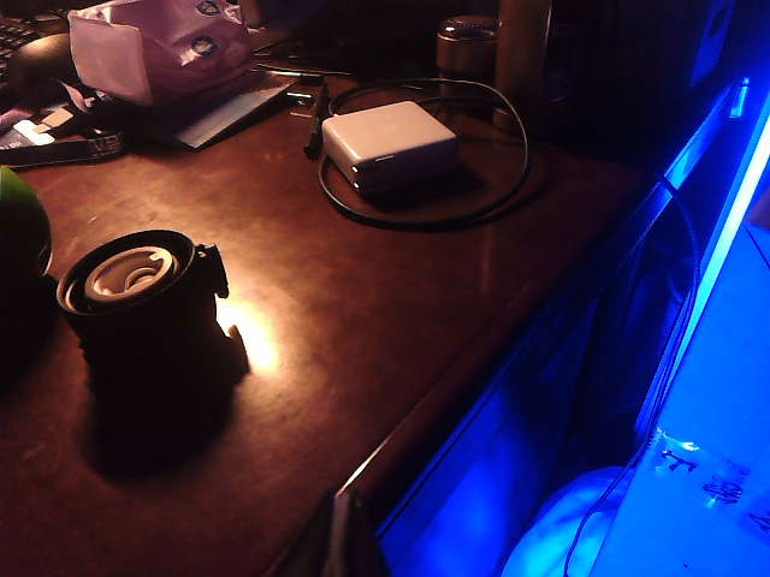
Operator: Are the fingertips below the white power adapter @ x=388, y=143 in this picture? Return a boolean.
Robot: True
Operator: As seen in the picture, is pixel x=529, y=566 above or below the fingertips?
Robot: Below
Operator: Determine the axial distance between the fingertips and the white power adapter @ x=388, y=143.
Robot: 12.2 inches
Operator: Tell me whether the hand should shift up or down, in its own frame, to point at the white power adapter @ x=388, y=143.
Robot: Down
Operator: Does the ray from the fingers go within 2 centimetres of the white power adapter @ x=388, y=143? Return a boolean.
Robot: False
